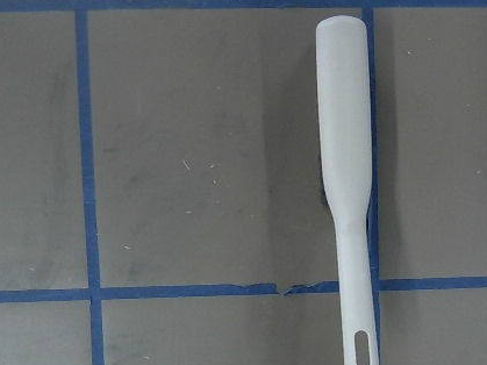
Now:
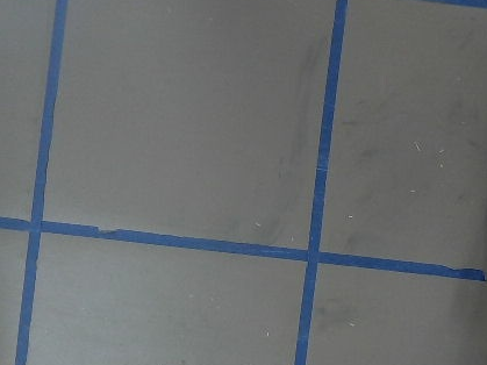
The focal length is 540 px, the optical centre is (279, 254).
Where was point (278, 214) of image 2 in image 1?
[51, 255]
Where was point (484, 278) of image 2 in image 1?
[275, 291]
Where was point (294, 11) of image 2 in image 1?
[32, 37]
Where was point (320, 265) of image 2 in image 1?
[104, 302]
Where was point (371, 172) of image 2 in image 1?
[141, 198]
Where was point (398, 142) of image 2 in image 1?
[164, 163]
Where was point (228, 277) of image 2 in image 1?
[9, 327]
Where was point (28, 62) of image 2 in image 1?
out of view
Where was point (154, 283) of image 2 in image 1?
out of view
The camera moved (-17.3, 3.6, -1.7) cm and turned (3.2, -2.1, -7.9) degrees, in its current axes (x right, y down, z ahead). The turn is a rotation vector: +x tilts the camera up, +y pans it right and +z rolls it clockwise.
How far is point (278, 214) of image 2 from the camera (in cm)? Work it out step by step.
In image 1: (51, 255)
Lens distortion: small
Corrected for the turn = (51, 255) rotated by (-3.2, 2.1, 7.9) degrees = (74, 255)
Shift in x = 74 − 278 = -204 px
Pixels from centre = 74 − 279 = -205 px
Depth = (focal length × move right − pixels from centre × move ahead) / shift = (540 × (-17.3) − (-205) × (-1.7)) / (-204) = (-9342 − 348.5) / (-204) = -9690.5 / (-204) = 47.5 cm
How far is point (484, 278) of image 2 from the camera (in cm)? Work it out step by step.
In image 1: (275, 291)
Lens distortion: small
Corrected for the turn = (275, 291) rotated by (-3.2, 2.1, 7.9) degrees = (288, 322)
Shift in x = 288 − 484 = -196 px
Pixels from centre = 288 − 279 = 9 px
Depth = (focal length × move right − pixels from centre × move ahead) / shift = (540 × (-17.3) − 9 × (-1.7)) / (-196) = (-9342 − (-15.3)) / (-196) = -9326.7 / (-196) = 47.6 cm
